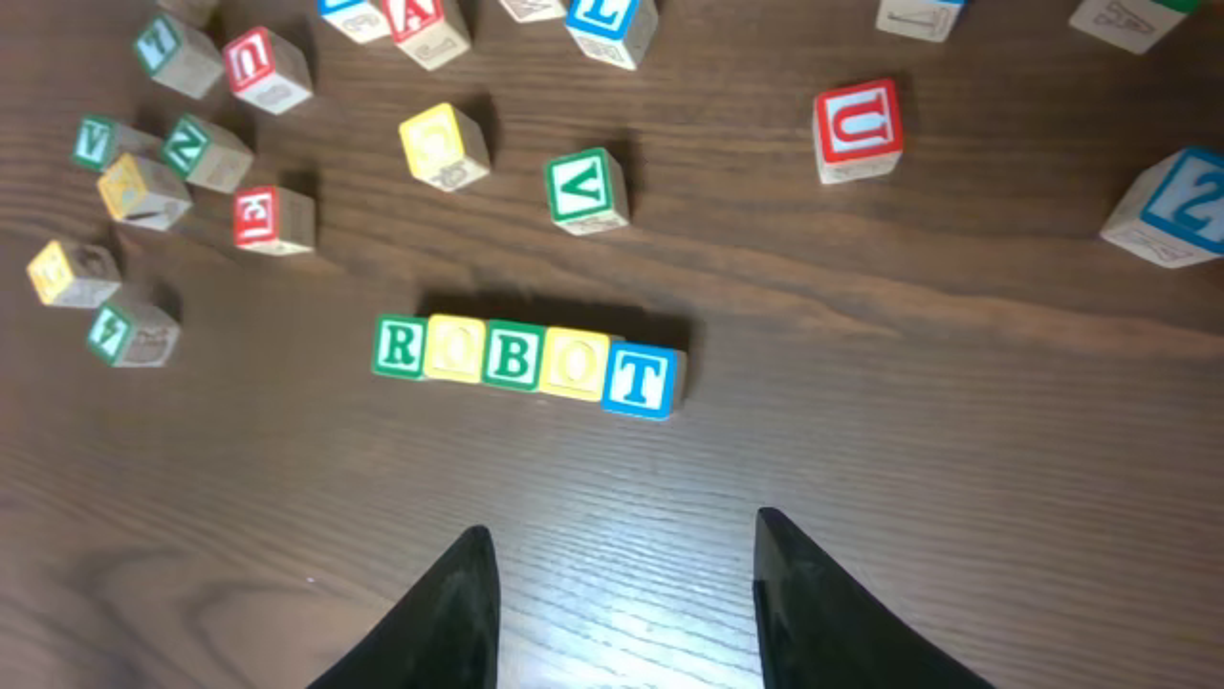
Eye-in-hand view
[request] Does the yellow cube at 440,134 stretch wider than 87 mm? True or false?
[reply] False.
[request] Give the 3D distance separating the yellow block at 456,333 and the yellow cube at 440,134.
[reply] About 97 mm.
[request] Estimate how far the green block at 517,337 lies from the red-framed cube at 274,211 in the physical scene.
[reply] About 159 mm.
